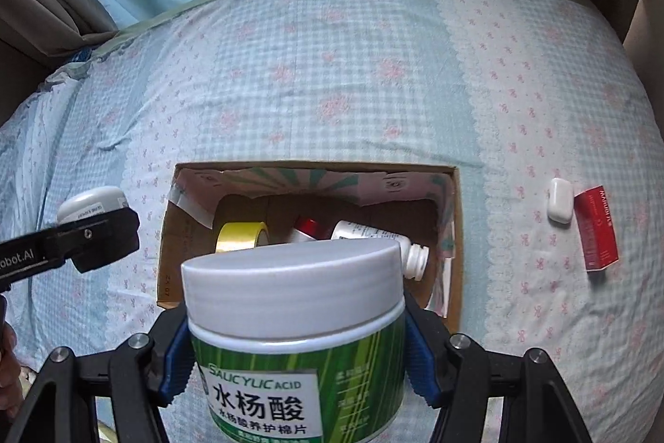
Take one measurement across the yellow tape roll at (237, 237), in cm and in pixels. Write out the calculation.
Physical span ≈ 5.5 cm
Edges: (217, 238), (267, 231)
Span in the image = √((267 − 217)² + (238 − 231)²) = 50 px
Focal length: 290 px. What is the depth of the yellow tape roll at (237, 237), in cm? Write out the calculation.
Depth = focal length × physical span ÷ span in the image = 290 × 5.5 ÷ 50 = 31.9 cm
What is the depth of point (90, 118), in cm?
59.9
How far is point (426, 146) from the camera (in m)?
0.346
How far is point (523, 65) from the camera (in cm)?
31.9
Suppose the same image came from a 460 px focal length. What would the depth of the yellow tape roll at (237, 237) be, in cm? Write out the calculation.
Depth = focal length × physical span ÷ span in the image = 460 × 5.5 ÷ 50 = 50.6 cm
